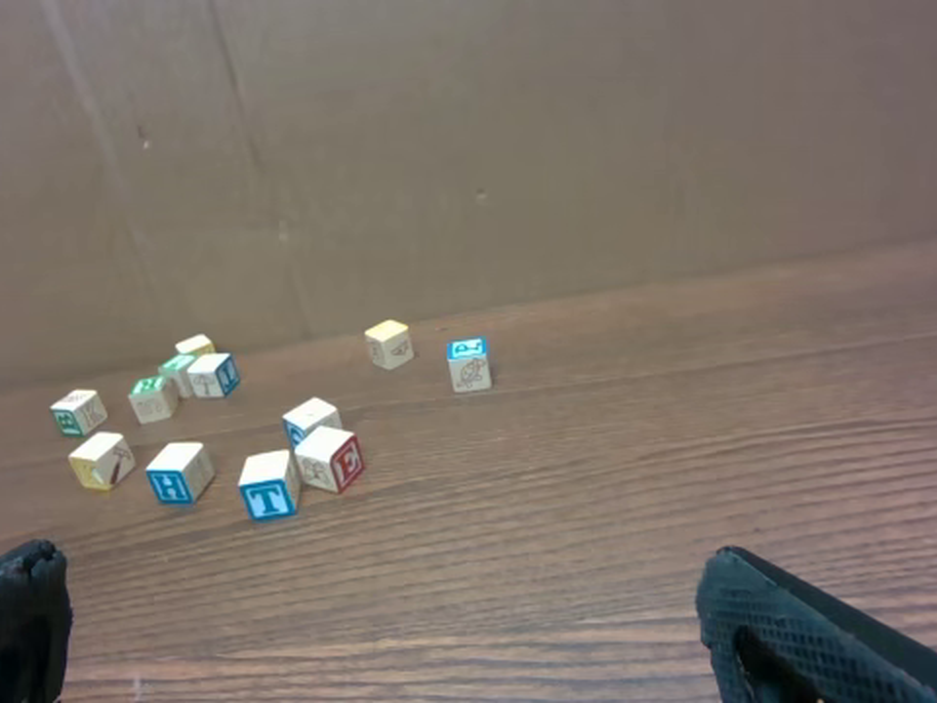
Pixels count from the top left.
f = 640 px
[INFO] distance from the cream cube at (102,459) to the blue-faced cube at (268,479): 16cm.
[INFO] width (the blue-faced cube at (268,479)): 3cm.
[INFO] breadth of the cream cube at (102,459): 4cm.
